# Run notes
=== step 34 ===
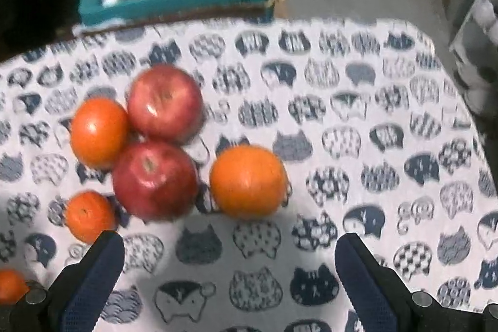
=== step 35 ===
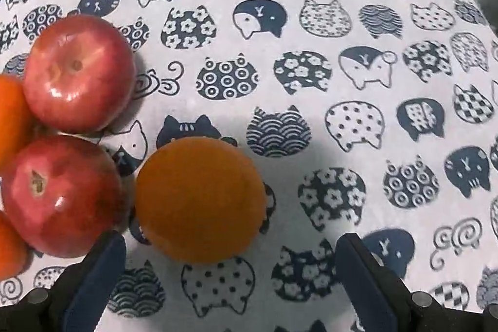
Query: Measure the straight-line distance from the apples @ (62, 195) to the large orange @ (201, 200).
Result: 6.4 cm.
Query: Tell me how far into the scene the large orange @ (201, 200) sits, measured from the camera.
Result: 12.5 cm.
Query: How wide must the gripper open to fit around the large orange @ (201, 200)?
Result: 6.2 cm.
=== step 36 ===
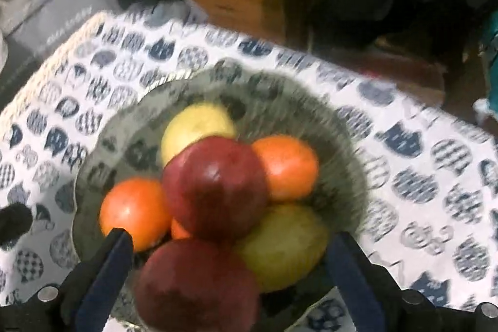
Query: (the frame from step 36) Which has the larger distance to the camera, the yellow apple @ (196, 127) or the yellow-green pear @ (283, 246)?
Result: The yellow apple.
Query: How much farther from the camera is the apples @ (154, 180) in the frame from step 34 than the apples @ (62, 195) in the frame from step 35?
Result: 9.7 cm.
